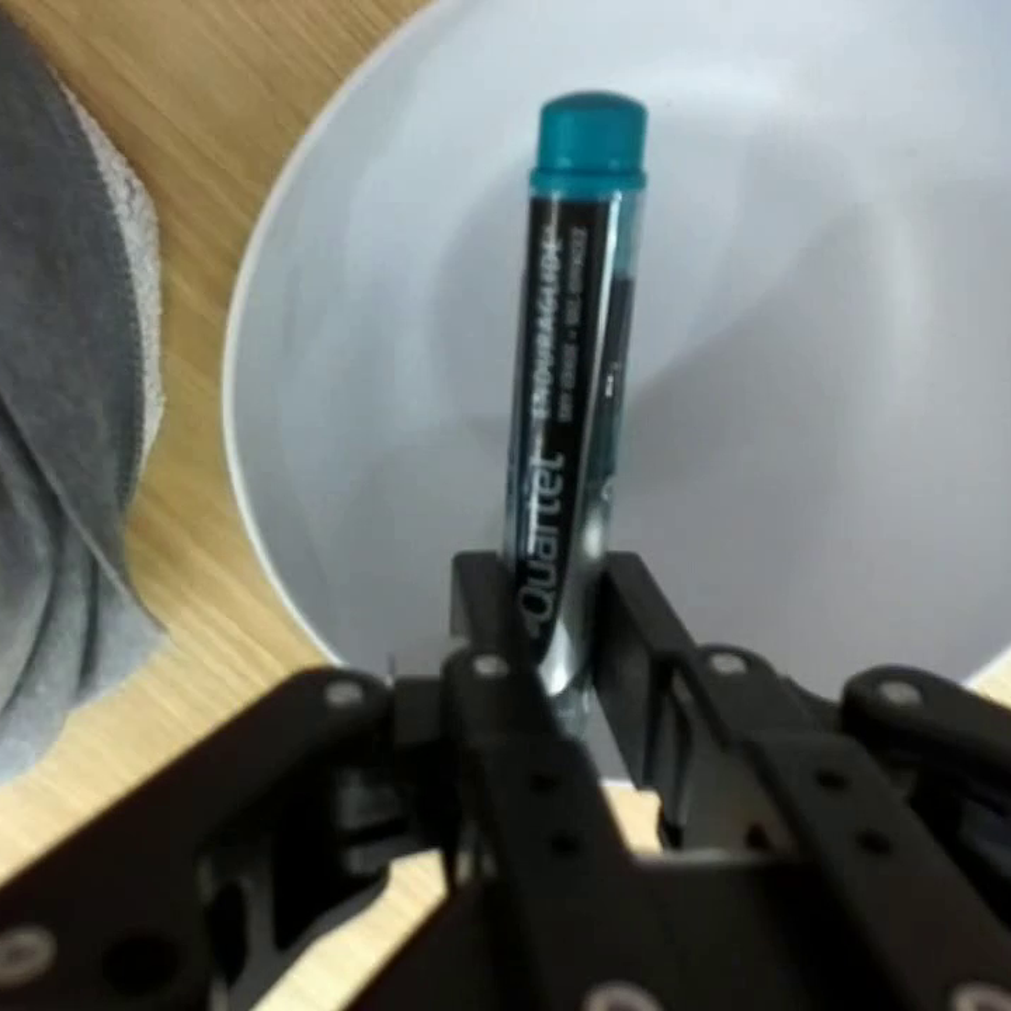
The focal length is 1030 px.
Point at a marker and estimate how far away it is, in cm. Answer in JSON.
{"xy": [572, 386], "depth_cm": 14.5}
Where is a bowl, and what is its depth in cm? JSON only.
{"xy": [843, 392], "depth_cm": 24.1}
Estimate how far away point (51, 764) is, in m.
0.312
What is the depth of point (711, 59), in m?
0.211
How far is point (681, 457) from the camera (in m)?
0.254
